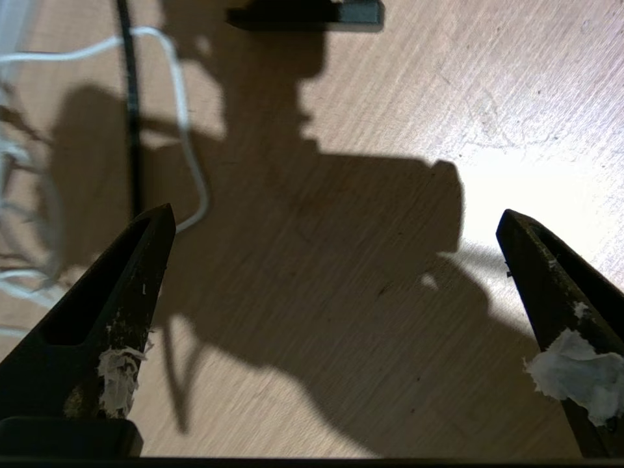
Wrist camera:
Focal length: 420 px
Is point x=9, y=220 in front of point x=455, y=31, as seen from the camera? no
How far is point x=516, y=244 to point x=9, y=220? 0.254 m
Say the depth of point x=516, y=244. 0.111 m
